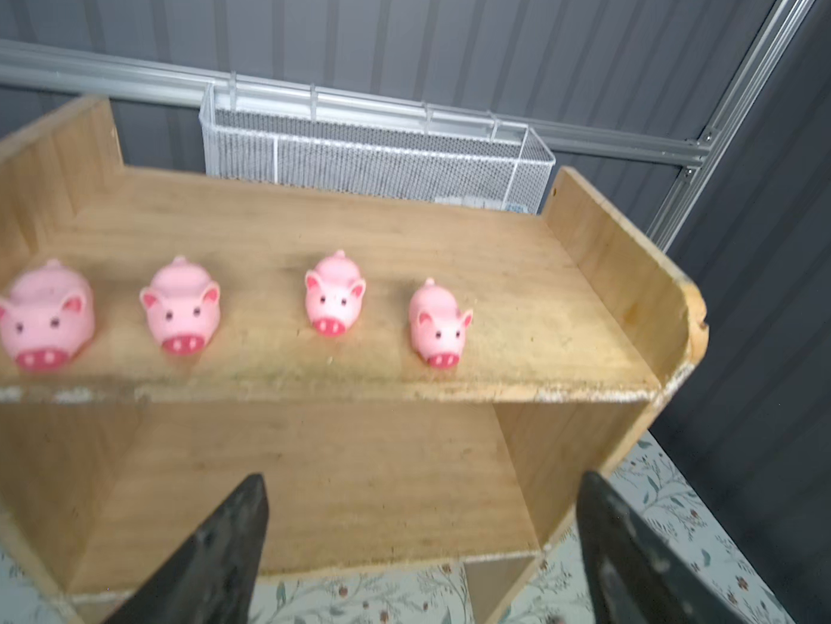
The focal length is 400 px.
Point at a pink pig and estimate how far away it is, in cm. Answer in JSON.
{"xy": [45, 319], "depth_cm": 17.0}
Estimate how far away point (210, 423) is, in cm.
39.7
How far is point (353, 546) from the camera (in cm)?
34.2
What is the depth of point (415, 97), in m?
0.520
